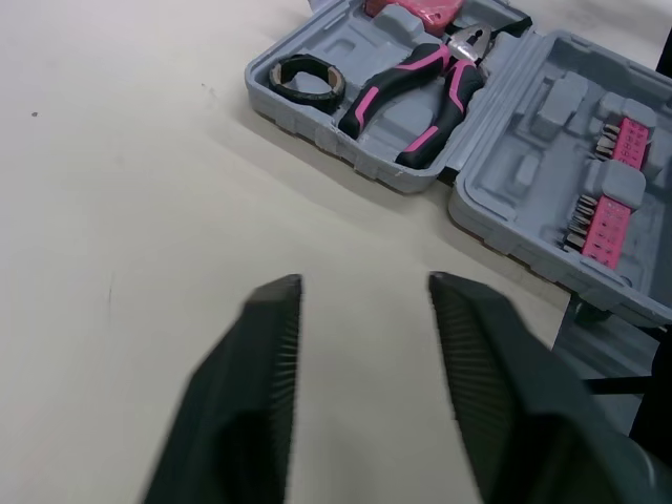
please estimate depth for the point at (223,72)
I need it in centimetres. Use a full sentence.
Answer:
From the viewpoint of this photo, the point at (223,72) is 24.8 cm away.
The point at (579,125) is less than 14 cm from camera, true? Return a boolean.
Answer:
False
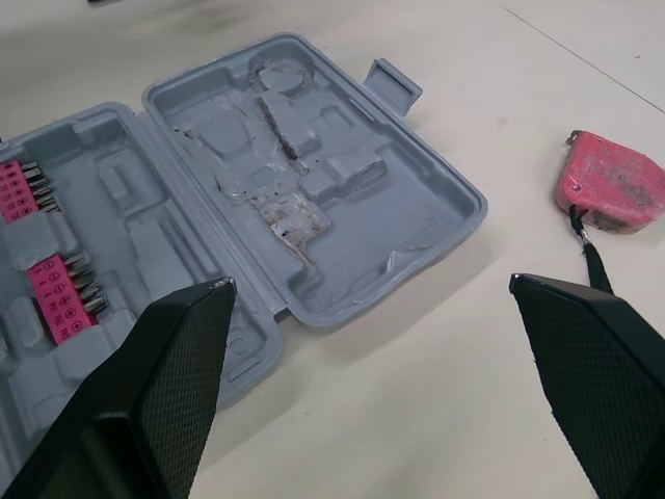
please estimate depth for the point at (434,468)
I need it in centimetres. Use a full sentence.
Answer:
From the viewpoint of this photo, the point at (434,468) is 16.6 cm away.
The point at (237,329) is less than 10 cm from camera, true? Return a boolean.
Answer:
False
